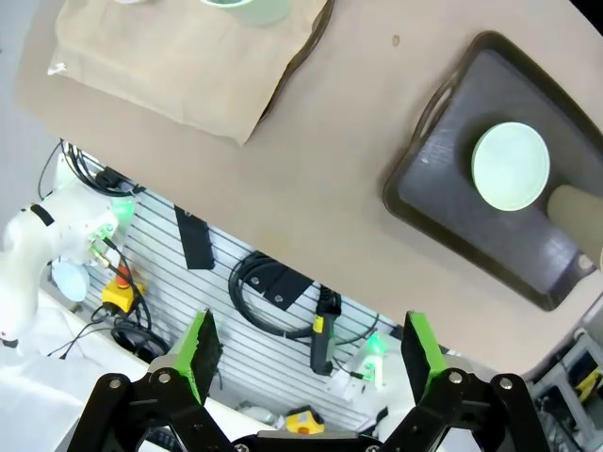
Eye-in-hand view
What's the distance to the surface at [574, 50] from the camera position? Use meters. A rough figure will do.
0.33 meters
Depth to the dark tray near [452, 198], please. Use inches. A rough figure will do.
17 inches
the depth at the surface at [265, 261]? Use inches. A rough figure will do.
26 inches
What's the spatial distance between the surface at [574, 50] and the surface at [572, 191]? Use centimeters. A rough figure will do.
21 centimeters
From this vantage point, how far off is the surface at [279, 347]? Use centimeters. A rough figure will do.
77 centimeters
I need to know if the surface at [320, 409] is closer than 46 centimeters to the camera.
no
